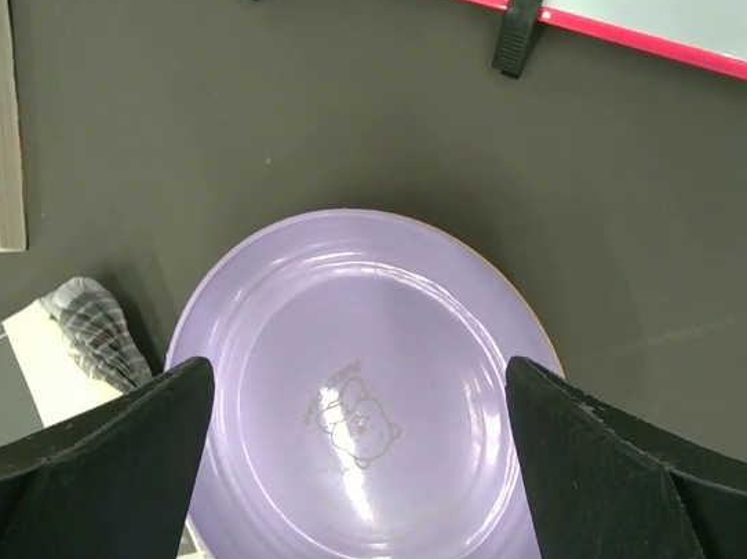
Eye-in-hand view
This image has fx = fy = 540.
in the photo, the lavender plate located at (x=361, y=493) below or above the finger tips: below
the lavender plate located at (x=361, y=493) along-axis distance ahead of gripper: 17mm
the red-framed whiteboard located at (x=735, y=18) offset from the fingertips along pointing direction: 118mm
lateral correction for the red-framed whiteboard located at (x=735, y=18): 134mm to the right
